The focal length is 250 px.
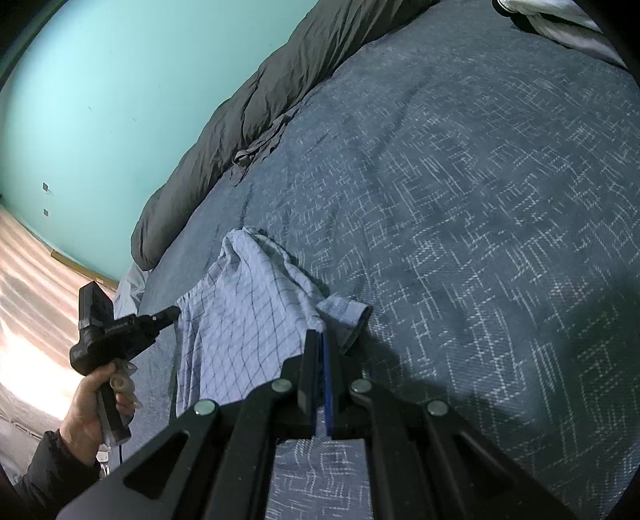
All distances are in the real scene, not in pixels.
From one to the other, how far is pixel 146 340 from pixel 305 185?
31.3 cm

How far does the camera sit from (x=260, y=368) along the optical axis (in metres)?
0.170

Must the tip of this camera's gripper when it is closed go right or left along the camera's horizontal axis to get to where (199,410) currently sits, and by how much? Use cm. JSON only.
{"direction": "left", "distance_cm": 4.0}

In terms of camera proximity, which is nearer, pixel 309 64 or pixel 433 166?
pixel 433 166

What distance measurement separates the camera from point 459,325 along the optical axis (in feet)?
0.319

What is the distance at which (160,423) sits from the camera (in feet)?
1.000

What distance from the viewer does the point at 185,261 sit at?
58.7cm

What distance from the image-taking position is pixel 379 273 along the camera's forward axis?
0.477 ft

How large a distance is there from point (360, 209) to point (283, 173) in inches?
8.44

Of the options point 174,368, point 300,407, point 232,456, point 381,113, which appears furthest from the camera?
point 174,368

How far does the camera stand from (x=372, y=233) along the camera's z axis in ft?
0.535

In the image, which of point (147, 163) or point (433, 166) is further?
point (147, 163)

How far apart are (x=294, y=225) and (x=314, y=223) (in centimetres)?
3.1

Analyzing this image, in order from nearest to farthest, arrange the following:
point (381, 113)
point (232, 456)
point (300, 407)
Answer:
point (232, 456)
point (300, 407)
point (381, 113)

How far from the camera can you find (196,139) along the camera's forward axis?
3.034ft

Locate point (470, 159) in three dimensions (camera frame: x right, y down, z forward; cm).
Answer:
(9.8, -7.5, 12.5)

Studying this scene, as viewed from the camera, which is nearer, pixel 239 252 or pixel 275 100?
pixel 239 252

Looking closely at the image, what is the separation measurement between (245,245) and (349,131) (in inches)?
7.25

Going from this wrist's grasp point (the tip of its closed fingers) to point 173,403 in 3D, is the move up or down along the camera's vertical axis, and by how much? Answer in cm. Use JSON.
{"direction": "down", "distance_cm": 15.8}

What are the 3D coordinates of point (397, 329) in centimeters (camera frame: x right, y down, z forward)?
(4.0, 2.8, 12.1)

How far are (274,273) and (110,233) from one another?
1810 mm

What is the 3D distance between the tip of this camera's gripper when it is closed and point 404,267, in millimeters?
62

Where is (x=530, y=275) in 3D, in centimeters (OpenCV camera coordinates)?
(9.2, 0.0, 7.8)

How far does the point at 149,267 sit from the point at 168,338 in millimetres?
934

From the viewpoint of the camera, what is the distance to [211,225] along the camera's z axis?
549 mm

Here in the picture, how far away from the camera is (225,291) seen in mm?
259

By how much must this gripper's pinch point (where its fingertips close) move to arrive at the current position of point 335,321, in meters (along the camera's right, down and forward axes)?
(0.008, -0.009, 0.016)
